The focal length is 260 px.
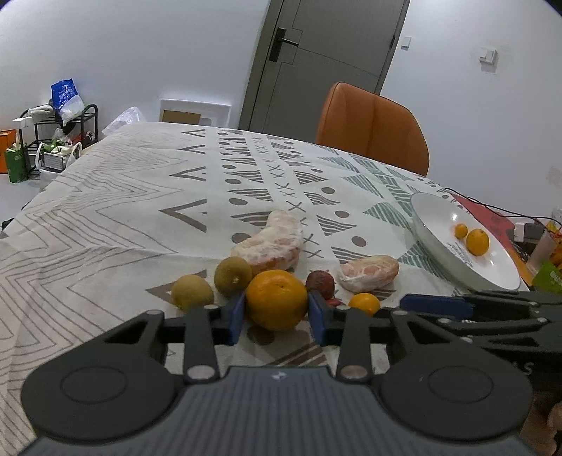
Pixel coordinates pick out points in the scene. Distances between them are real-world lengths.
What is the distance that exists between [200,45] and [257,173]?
4.689ft

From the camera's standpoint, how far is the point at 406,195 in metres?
0.411

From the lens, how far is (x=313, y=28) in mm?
1226

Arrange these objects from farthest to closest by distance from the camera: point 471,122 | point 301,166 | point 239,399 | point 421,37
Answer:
point 421,37 > point 471,122 > point 301,166 > point 239,399

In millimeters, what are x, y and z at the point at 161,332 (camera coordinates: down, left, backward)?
(36, 43, -85)

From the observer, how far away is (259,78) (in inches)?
55.00

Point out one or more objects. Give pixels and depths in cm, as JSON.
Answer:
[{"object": "white plate", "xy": [436, 242], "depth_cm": 24.7}, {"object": "patterned tablecloth", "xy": [123, 196], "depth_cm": 22.1}]

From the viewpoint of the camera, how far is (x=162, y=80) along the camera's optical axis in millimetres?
1281

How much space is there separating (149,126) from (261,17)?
132.4cm

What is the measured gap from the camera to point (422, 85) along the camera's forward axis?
1137mm

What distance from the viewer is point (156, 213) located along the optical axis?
0.214 meters

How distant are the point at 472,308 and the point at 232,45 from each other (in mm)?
1660

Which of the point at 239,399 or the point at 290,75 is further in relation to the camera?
the point at 290,75

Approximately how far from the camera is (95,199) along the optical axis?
0.681 ft

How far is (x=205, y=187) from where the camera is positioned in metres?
0.267

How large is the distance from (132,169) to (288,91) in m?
1.480

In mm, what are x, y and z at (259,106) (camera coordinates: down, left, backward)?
(-806, 124, -1510)

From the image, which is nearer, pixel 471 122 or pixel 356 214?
pixel 356 214
